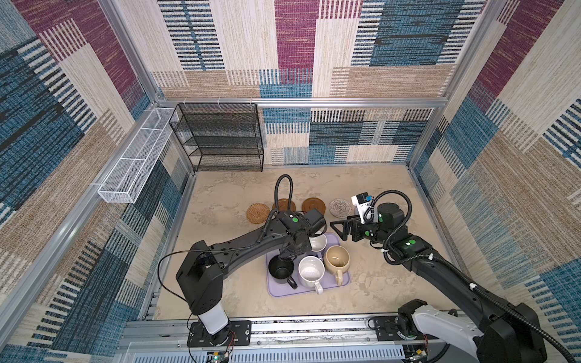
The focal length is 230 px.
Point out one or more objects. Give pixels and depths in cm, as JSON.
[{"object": "black wire mesh shelf", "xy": [213, 135], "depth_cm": 111.1}, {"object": "beige mug", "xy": [336, 258], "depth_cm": 89.3}, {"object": "white wire mesh basket", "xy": [129, 174], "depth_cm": 73.8}, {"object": "white mug", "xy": [311, 269], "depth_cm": 86.6}]
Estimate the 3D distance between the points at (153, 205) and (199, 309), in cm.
63.8
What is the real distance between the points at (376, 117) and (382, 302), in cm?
77.5
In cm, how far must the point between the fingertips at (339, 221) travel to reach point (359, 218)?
10.2
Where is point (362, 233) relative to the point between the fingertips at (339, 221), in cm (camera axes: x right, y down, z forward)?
5.2, 2.3, -9.6
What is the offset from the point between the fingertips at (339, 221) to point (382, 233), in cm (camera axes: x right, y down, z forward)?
9.5, 1.5, -14.1
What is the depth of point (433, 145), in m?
1.083
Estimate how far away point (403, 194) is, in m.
0.653
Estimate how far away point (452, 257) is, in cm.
95.6
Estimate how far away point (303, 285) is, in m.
0.820
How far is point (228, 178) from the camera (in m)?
1.186
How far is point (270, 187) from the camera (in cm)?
112.7
